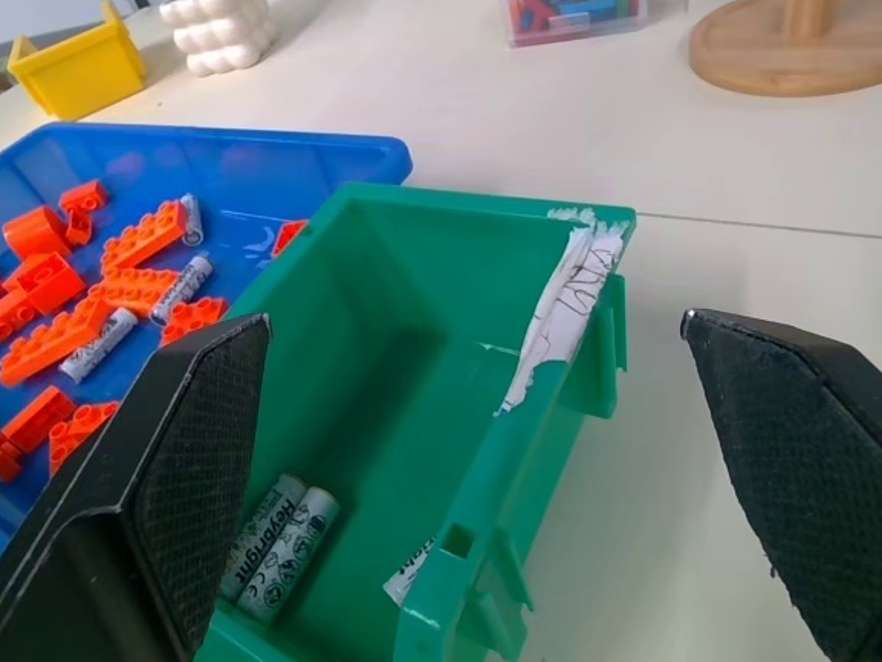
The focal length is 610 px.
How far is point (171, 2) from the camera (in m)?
0.612
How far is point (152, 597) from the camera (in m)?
0.061
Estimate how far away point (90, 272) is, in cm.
40.7
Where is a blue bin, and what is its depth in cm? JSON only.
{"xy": [167, 158], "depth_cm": 39.3}
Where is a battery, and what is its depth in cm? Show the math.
Pixel: (275, 578)
Endpoints: (274, 544), (307, 566)
Apparent size = sqrt((307 - 274)^2 + (566 - 544)^2) = 40 px
Real size ≈ 1.3 cm
Distance from the camera = focal length * real size / apparent size = 610 * 1.3 / 40 = 19.8 cm
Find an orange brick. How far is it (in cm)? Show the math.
Pixel: (159, 227)
Endpoints: (101, 267), (184, 212)
Apparent size = sqrt((184 - 101)^2 + (267 - 212)^2) = 100 px
Real size ≈ 6.5 cm
Distance from the camera = focal length * real size / apparent size = 610 * 6.5 / 100 = 39.6 cm
